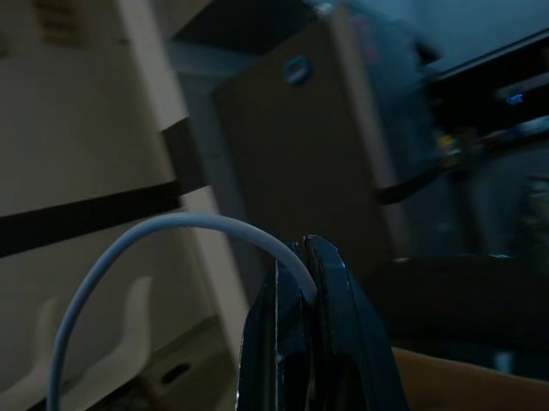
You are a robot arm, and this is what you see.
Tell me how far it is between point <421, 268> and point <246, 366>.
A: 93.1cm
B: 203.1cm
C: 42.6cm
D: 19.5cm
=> A
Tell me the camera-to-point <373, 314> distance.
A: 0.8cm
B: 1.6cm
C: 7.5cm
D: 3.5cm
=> C
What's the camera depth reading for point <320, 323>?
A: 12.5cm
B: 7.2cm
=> B
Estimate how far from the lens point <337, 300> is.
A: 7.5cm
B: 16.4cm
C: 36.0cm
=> A
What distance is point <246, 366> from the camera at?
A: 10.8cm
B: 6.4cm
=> B
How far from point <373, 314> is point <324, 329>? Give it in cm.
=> 1.2cm
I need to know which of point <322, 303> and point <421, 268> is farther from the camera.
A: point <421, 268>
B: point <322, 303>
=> A
